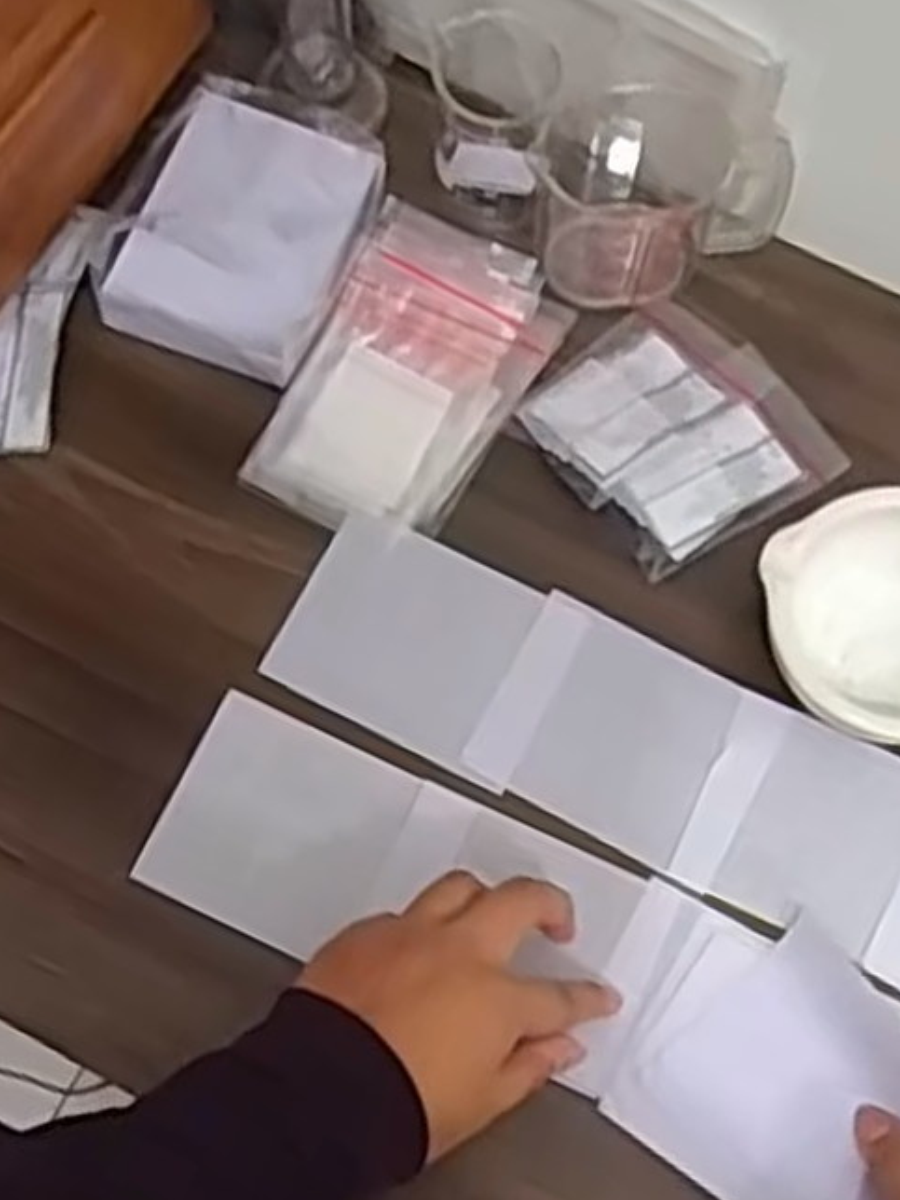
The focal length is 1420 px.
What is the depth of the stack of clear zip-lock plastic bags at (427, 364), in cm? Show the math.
Opposite edges: (488, 240), (333, 529)
True span ≈ 13.7 cm
Span in pixels = √((488 − 333)² + (529 − 240)²) = 328 px
Distance from the camera = focal length × true span / span in pixels = 1420 × 13.7 / 328 = 59.3 cm
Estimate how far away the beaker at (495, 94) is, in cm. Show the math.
Opposite edges: (495, 8), (495, 207)
True span ≈ 8.4 cm
Span in pixels = 207 − 8 = 199 px
Distance from the camera = focal length × true span / span in pixels = 1420 × 8.4 / 199 = 59.9 cm
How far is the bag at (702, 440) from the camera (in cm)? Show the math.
Opposite edges: (598, 335), (762, 523)
True span ≈ 10.4 cm
Span in pixels = √((762 − 598)² + (523 − 335)²) = 249 px
Distance from the camera = focal length × true span / span in pixels = 1420 × 10.4 / 249 = 59.3 cm
